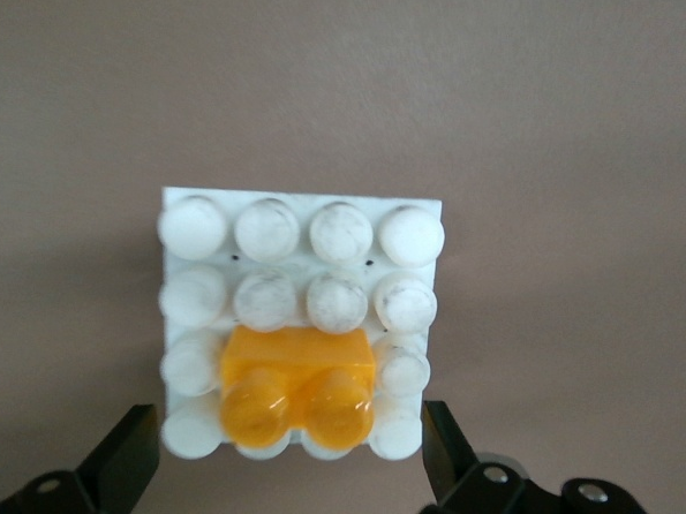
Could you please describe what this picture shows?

A yellow-orange toy block rests on a white studded building plate against a plain brownish surface, with two black gripper fingers visible at the lower edge.

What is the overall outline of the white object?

Roughly square.

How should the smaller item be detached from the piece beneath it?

Steady the lower piece and pull upward.

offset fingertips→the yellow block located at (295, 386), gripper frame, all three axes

The yellow block located at (295, 386) is 0.002 m to the right, 0.012 m up and 0.007 m back.

